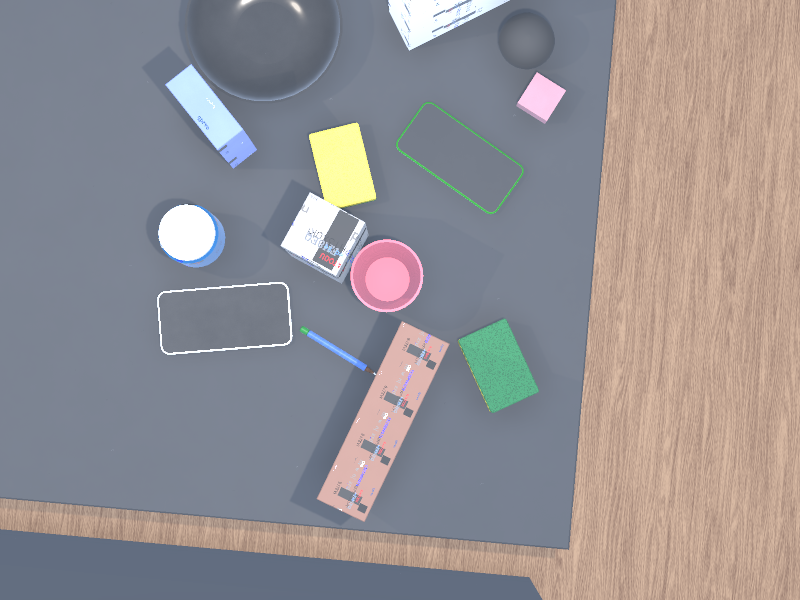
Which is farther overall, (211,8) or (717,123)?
(717,123)

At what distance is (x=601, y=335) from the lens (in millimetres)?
2875

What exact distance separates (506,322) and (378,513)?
275 millimetres

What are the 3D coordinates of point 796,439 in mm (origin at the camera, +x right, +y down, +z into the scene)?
(624, 219, 2869)

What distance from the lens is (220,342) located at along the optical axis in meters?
2.174

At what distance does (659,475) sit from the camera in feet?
9.407

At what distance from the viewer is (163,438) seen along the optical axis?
217.8cm

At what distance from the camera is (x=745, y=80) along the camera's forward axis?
2889 mm

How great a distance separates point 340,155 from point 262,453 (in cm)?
36.7

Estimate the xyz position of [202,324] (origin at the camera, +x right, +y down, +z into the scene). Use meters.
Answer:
(-0.236, 0.029, 2.175)

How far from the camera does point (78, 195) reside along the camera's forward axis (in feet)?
7.182

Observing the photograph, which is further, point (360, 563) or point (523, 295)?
point (360, 563)

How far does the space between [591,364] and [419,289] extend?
83.6 cm

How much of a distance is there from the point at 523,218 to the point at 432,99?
7.09 inches

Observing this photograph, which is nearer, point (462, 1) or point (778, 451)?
point (462, 1)

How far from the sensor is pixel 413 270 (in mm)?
2141

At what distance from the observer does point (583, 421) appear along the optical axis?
287.0cm

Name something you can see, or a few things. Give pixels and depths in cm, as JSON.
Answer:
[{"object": "block", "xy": [540, 98], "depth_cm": 216.4}, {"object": "sponge", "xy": [342, 166], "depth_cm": 216.4}]
